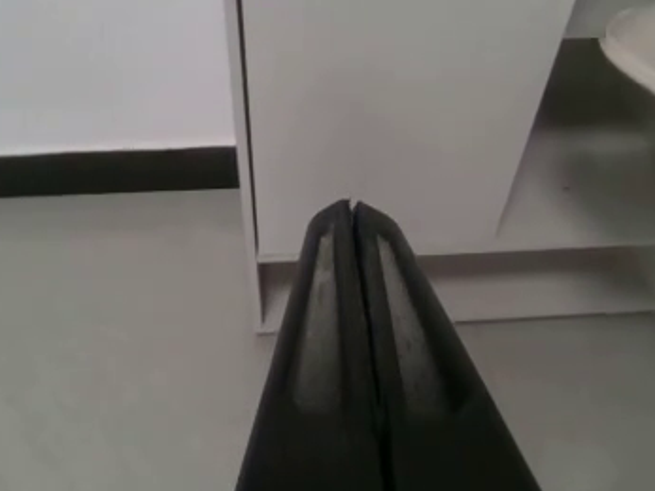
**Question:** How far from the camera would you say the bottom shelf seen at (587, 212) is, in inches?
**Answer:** 29.9 inches

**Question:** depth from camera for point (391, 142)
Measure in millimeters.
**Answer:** 578 millimeters

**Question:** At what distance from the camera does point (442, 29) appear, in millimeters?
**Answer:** 499 millimeters

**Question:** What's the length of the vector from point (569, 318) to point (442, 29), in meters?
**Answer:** 0.496 meters

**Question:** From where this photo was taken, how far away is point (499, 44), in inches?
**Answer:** 20.3 inches

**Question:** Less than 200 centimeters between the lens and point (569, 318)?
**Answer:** yes

